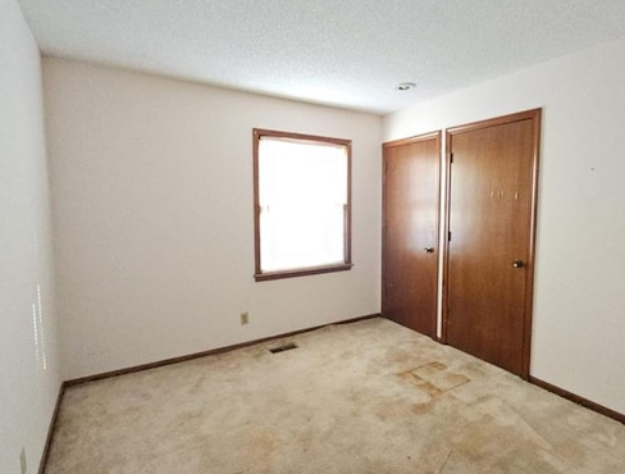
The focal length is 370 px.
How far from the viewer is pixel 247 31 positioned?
230 centimetres

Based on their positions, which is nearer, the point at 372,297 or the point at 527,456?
the point at 527,456

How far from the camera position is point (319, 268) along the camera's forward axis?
4150 millimetres

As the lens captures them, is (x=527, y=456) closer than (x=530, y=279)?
Yes

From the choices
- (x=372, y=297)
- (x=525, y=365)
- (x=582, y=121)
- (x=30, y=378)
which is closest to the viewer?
(x=30, y=378)

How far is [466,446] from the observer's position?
7.02ft

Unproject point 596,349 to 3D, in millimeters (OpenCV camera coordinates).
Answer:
(1990, 782, 2433)

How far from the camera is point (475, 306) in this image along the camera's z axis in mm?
3305

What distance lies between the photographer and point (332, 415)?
8.32 ft

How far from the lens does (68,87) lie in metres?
2.93

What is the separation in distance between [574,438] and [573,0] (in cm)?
253

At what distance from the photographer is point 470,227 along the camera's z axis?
3.28 meters

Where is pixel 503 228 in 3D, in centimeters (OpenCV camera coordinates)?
(164, -7, 298)

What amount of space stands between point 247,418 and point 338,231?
229cm

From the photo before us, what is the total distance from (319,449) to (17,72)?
2648mm

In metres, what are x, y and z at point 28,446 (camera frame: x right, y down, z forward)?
(-1.32, 0.98, 1.90)

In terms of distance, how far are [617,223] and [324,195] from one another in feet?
8.81

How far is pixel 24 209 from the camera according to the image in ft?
6.88

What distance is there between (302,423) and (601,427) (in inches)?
75.9

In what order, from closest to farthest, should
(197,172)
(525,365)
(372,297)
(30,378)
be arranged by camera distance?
1. (30,378)
2. (525,365)
3. (197,172)
4. (372,297)

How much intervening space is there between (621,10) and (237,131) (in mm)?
2987

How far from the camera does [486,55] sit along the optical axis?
2.54 metres

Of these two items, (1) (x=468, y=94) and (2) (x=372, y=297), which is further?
(2) (x=372, y=297)
